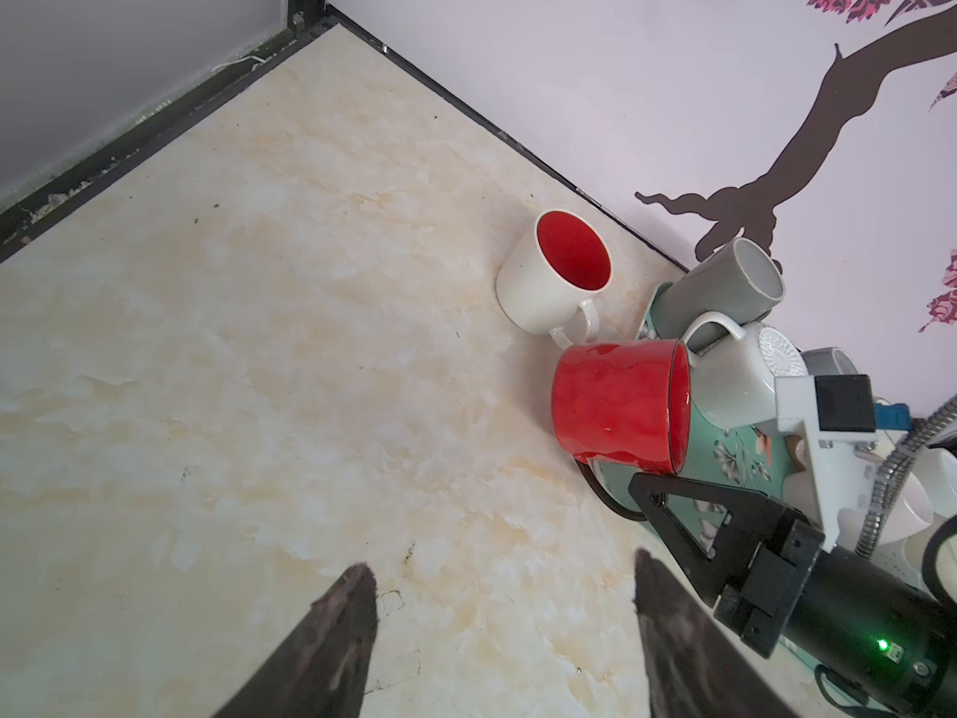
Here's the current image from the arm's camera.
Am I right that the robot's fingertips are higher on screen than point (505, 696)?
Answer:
Yes.
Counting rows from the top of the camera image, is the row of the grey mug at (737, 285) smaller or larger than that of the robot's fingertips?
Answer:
The row number is smaller for the grey mug at (737, 285).
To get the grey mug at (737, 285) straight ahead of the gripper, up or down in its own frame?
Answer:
Go down.
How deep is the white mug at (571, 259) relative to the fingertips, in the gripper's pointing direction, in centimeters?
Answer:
33.0 centimeters.
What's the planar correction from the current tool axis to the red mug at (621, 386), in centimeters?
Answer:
Shift 8.2 centimeters to the right and 5.8 centimeters down.
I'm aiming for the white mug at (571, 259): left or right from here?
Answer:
Looks like right.
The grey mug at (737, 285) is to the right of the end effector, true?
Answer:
yes
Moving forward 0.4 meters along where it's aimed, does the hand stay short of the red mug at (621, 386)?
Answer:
no
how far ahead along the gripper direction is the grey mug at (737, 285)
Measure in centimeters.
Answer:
33.7 centimeters forward.
